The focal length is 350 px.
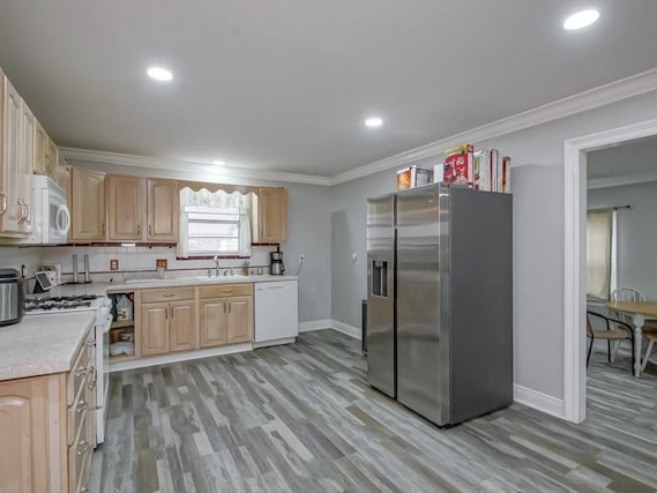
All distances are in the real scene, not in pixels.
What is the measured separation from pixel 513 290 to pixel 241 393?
105 inches

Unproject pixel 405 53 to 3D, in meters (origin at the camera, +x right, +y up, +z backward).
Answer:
(0.45, 1.13, -2.03)

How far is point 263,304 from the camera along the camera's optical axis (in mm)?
4691

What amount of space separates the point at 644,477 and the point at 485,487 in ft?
3.23

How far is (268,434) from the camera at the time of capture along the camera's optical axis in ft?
8.50

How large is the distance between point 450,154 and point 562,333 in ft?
5.61

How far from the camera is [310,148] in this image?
13.2ft

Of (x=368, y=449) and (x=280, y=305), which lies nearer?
(x=368, y=449)

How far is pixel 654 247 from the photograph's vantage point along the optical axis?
4.65 m

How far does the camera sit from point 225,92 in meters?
2.58

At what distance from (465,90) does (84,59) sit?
249cm

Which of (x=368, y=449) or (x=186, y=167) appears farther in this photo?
(x=186, y=167)

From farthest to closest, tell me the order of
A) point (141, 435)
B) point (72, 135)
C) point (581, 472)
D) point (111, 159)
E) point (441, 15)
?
point (111, 159), point (72, 135), point (141, 435), point (581, 472), point (441, 15)

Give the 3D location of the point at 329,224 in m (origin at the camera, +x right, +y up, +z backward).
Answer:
(0.02, 0.37, -5.87)

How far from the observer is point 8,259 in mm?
2951

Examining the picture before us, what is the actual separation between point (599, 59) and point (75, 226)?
15.6ft

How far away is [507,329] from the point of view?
2.96 metres

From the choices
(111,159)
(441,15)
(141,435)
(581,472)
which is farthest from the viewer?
(111,159)

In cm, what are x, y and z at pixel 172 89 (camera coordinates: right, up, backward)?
(-112, 113, -252)

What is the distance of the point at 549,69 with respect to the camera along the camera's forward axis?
218cm

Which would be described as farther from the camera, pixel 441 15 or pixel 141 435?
pixel 141 435

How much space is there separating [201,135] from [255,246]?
2.10m

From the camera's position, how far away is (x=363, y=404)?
305cm
